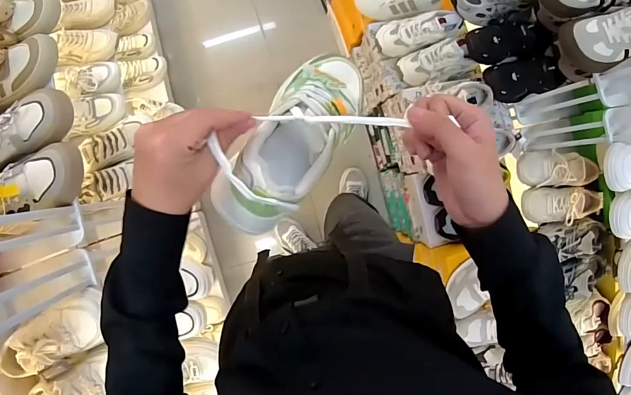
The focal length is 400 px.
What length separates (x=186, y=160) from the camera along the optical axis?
0.298 meters

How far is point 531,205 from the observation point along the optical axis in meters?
0.889

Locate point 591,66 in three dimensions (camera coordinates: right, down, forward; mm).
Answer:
(485, -249, 557)

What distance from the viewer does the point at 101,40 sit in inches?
31.42

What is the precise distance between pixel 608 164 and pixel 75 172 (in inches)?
34.15

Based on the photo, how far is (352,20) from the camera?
45.50 inches

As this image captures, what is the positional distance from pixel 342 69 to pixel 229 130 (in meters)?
0.183

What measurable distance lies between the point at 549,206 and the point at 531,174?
8.8 cm

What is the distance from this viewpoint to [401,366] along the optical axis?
0.990 feet

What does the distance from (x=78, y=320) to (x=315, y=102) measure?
439 millimetres

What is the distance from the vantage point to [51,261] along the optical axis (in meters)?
0.536

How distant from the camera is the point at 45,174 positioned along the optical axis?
1.585 ft

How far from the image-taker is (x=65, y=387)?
1.505 feet

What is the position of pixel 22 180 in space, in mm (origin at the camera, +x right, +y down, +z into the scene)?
(-422, -42, 470)

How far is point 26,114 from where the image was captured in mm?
474

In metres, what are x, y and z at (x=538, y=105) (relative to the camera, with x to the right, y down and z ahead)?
(0.543, -0.241, 0.854)

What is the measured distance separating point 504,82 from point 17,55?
38.34 inches
